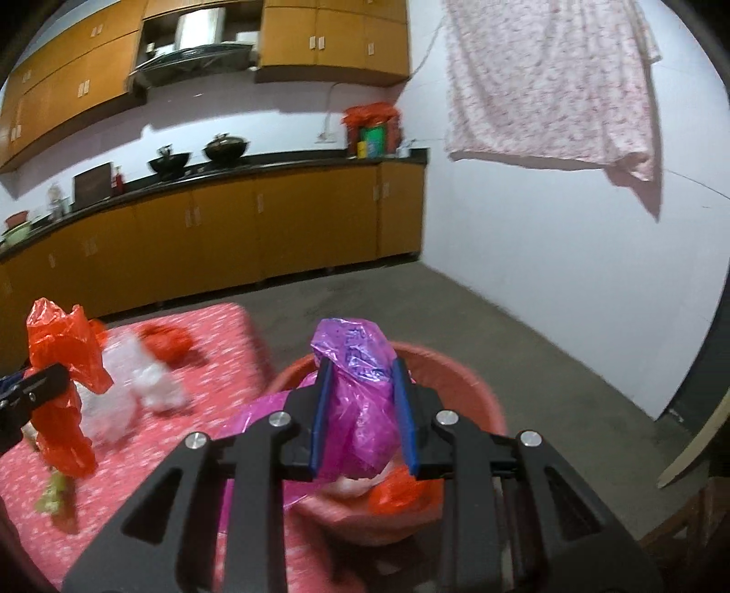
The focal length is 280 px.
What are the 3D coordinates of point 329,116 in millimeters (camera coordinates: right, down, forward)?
(-272, -1431, 1877)

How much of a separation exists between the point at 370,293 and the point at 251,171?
3.284 feet

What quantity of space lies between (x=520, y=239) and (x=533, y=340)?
19.69 inches

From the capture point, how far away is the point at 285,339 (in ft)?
4.13

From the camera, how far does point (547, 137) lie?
889 mm

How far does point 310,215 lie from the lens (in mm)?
1642

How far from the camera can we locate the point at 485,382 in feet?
3.17

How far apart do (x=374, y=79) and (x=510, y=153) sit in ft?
4.34

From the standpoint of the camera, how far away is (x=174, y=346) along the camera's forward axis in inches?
13.08

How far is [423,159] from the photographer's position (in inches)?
69.25

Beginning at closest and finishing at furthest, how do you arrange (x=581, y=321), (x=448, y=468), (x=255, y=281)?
(x=448, y=468) < (x=581, y=321) < (x=255, y=281)

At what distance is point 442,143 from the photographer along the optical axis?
61.99 inches

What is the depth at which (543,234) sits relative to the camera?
1093 millimetres

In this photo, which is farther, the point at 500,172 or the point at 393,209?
the point at 393,209

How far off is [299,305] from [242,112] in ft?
4.98

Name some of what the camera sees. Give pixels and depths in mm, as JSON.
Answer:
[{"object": "purple plastic bag", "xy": [361, 388], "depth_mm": 99}]

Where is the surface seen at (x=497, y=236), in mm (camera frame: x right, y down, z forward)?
(718, -326, 1368)

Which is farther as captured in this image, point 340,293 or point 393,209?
point 393,209
